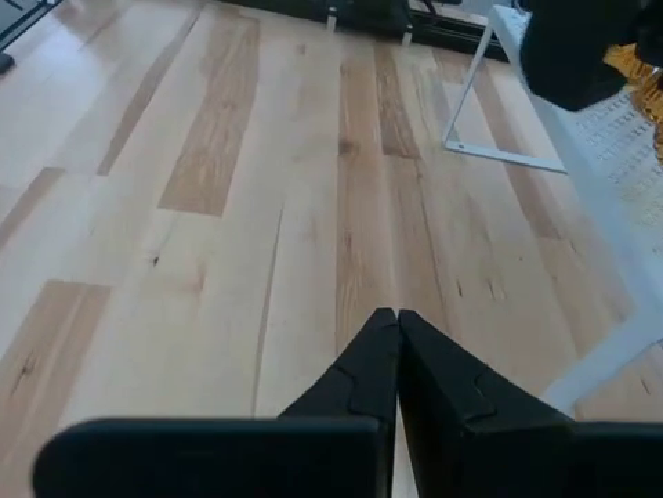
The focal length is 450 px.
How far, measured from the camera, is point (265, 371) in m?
0.26

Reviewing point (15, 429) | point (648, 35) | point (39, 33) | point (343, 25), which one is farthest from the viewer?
point (343, 25)

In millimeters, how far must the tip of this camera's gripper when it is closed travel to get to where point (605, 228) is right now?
141

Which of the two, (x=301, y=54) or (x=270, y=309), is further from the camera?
(x=301, y=54)

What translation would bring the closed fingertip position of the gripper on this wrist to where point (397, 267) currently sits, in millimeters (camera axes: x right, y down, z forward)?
(33, -5, 226)

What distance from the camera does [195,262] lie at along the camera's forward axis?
0.30 m

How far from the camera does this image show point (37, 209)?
1.016 feet

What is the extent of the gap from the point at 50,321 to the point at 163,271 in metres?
0.07

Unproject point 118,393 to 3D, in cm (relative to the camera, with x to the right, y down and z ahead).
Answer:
(-11.1, 7.5, 23.8)

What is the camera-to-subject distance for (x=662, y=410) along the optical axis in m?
0.29

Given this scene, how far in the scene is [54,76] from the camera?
41.5 centimetres

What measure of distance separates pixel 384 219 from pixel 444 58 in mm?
360

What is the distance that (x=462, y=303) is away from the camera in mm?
322

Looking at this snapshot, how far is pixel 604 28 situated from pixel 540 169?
1.312ft

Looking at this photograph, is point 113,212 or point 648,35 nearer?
point 648,35

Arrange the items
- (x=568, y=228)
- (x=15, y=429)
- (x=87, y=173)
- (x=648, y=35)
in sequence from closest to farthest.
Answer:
1. (x=648, y=35)
2. (x=15, y=429)
3. (x=87, y=173)
4. (x=568, y=228)

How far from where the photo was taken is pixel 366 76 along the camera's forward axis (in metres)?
0.53

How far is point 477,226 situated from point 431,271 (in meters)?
0.08

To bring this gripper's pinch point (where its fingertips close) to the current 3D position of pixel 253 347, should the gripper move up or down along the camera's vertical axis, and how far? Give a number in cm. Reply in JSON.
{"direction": "down", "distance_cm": 3.9}

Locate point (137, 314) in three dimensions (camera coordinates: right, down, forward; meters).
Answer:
(-0.114, 0.039, 0.270)

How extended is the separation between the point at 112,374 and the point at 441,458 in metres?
0.22

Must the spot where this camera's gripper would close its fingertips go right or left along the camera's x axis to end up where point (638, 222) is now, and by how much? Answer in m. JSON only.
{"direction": "right", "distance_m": 0.119}

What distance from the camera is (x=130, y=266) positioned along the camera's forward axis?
29.3 centimetres

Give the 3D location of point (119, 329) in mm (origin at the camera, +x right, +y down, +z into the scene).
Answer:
(-121, 46, 262)

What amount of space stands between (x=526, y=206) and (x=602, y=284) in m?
0.10

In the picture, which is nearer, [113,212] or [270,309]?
[270,309]

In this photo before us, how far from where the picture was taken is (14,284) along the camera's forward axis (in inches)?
10.61
